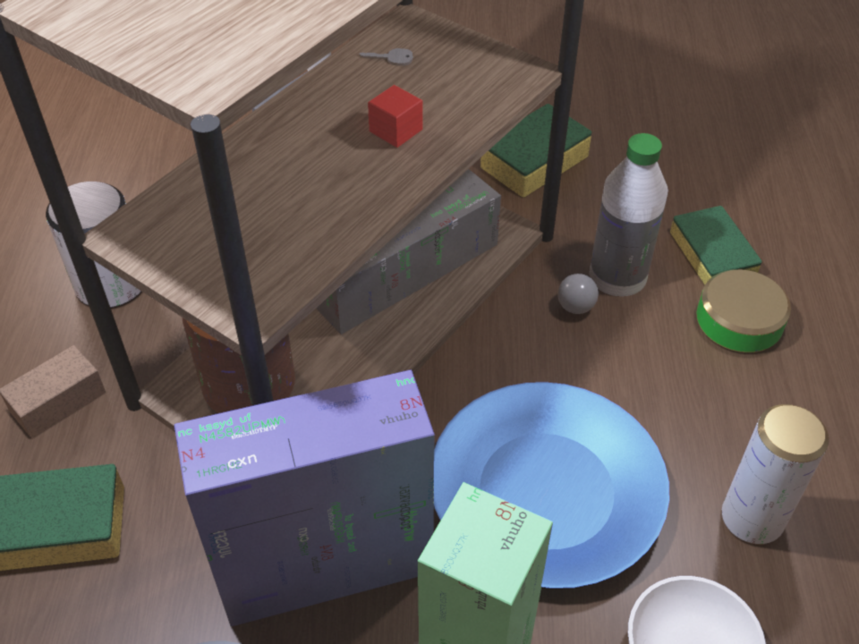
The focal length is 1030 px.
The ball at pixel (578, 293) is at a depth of 100.1cm.
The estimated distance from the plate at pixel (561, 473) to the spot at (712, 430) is 15.1cm.
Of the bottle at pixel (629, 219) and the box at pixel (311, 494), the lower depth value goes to the box.
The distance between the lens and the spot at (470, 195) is 102.2cm.
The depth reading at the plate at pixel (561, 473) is 90.4cm.
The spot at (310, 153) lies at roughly 86.1cm from the camera.
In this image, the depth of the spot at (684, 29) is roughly 135.4cm.
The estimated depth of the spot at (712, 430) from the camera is 93.8cm.
